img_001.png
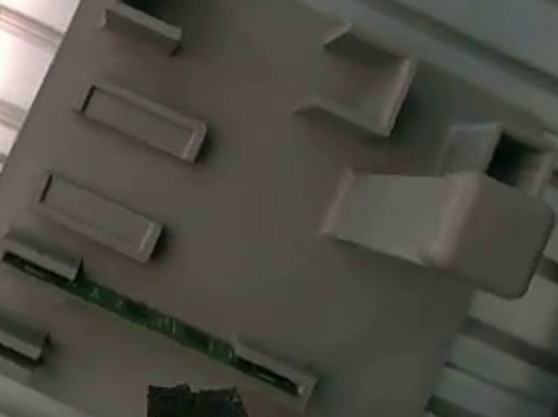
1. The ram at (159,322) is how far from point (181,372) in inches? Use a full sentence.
The vector from point (181,372) to the ram at (159,322) has a length of 1.1 in.
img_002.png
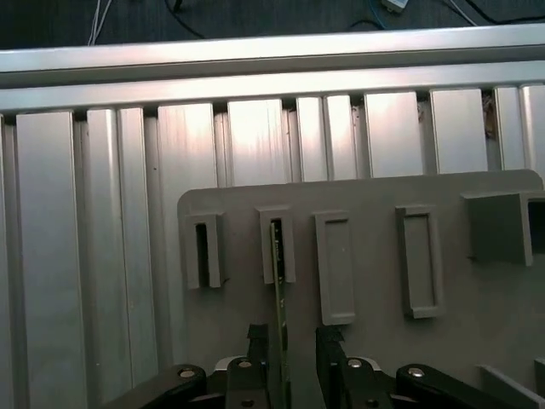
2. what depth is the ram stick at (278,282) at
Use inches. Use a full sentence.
In this image, the depth of the ram stick at (278,282) is roughly 6.7 in.
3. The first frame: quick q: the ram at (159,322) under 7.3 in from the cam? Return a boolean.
False
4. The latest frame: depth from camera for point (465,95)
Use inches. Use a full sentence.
The distance between the camera and point (465,95) comes out to 7.8 in.
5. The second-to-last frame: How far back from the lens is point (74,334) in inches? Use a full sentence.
The distance from the camera to point (74,334) is 13.6 in.
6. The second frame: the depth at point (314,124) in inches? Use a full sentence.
Point (314,124) is at a depth of 7.7 in.
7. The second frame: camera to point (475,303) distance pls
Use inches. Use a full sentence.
Along the camera's viewing axis, point (475,303) is 7.3 in out.
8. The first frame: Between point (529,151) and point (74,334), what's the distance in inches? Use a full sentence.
As the crow flies, point (529,151) to point (74,334) is 8.3 in.
